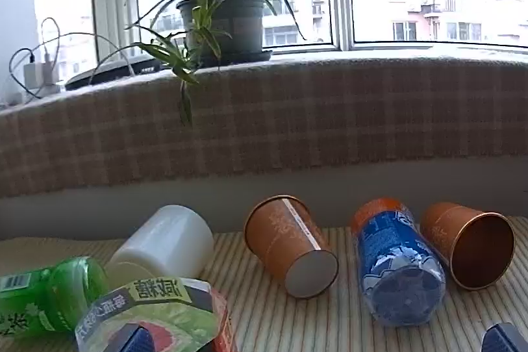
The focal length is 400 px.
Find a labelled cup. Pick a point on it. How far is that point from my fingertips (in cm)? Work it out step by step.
Where the fingertips would meet: pixel (321, 322), depth: about 12.9 cm
Labelled cup: pixel (280, 232), depth: about 35.4 cm
Ahead = object depth - fingertip depth = 35.4 - 12.9 = 22.5 cm
Right of the fingertips: about -3.4 cm
Down from the fingertips: about -1.8 cm
Distance = sqrt(ahead^2 + right^2 + down^2) = sqrt(22.5^2 + (-3.4)^2 + (-1.8)^2) = 22.8 cm
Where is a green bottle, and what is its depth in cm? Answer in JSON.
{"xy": [35, 302], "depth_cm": 27.3}
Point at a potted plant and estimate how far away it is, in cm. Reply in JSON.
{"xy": [241, 15], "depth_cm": 56.2}
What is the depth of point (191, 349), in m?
0.161
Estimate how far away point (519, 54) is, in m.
1.142
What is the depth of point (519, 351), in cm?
8.7
